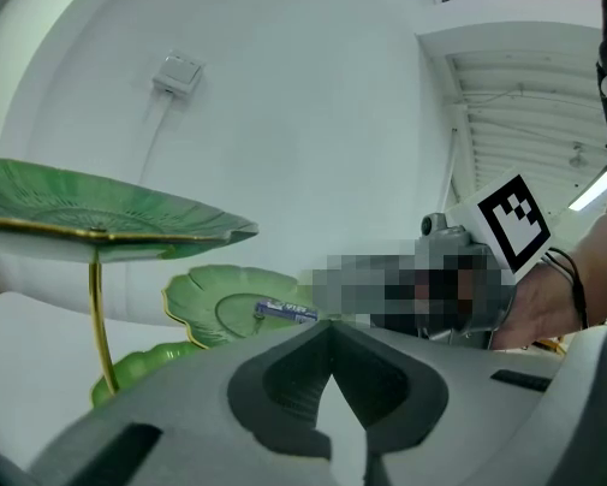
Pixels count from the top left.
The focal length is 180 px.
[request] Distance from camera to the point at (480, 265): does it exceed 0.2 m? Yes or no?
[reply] no
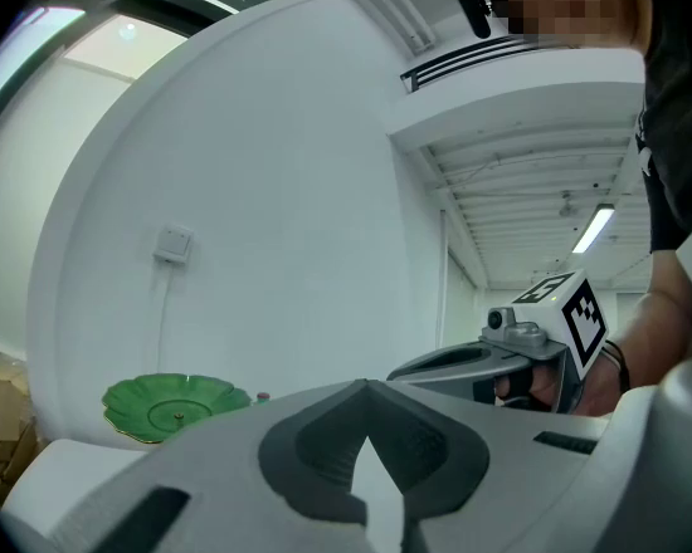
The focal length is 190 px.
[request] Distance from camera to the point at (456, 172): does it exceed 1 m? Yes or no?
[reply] yes
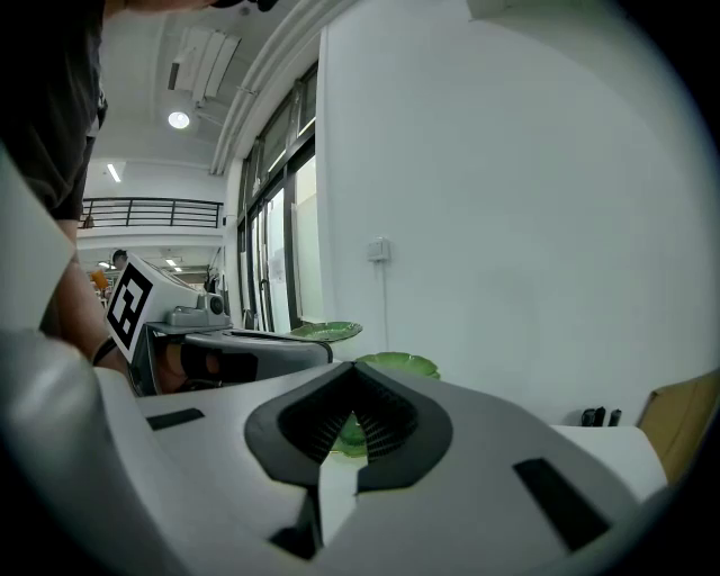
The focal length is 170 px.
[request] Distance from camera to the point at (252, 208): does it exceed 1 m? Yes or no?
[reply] yes
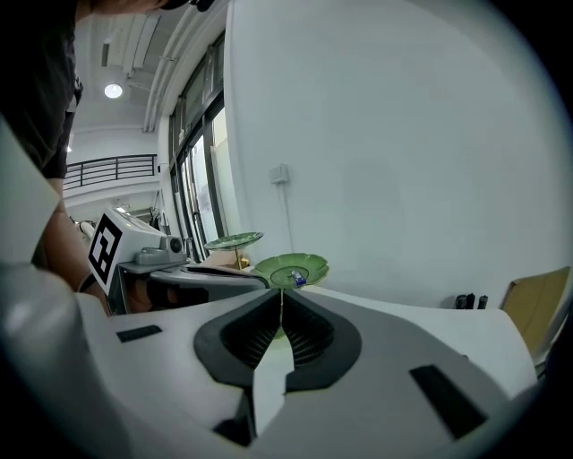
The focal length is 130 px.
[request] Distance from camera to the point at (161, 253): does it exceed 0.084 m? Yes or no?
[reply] yes
